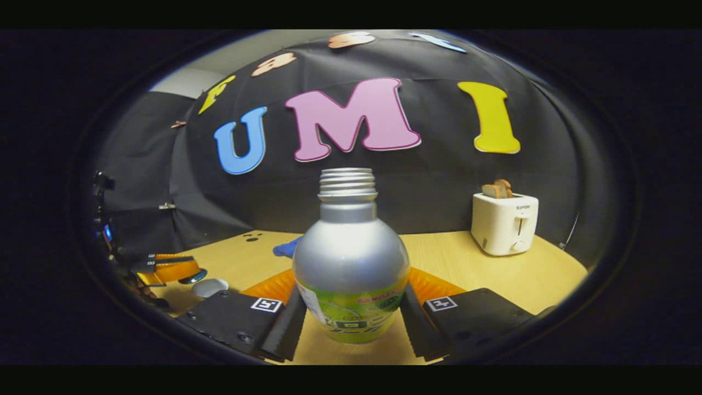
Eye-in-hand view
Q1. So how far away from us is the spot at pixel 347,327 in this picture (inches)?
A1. 3.3

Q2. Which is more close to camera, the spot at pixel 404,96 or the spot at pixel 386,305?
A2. spot at pixel 386,305

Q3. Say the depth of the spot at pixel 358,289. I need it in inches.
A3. 2.9

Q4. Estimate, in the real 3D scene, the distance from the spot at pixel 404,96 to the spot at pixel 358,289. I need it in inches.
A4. 19.2

